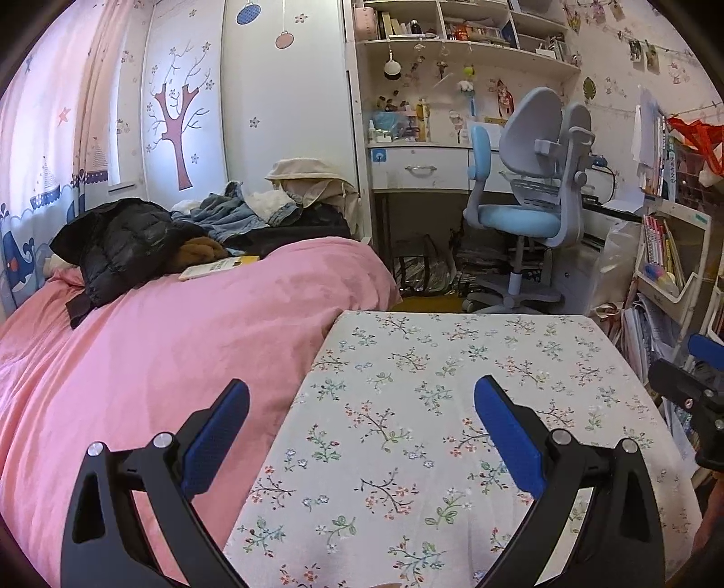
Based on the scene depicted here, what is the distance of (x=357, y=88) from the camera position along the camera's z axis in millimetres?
838

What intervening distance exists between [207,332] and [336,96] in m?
1.035

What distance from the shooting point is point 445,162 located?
3.306 ft

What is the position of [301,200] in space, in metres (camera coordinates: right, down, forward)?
(-0.222, -0.378, 0.954)

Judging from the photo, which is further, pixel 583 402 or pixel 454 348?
pixel 454 348

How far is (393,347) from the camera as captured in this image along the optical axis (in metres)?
0.405

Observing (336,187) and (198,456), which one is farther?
(336,187)

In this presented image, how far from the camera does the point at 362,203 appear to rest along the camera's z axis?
3.470 ft

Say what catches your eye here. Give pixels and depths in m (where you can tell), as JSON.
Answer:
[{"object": "pink bed", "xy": [158, 343], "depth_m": 0.339}, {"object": "yellow book", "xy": [217, 267]}, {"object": "table", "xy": [452, 361], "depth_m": 0.366}, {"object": "black jacket", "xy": [122, 244]}]

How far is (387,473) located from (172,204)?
1595 mm

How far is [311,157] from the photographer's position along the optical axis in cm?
103.5

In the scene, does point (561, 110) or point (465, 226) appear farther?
point (465, 226)

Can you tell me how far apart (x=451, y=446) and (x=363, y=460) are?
0.297 feet

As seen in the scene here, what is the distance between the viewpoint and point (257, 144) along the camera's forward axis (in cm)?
103.5

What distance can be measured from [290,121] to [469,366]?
3.788ft

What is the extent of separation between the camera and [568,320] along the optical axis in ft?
1.345

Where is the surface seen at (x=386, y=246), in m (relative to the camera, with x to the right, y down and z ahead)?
(0.125, -0.293, 1.403)

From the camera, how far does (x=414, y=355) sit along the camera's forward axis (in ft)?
1.266
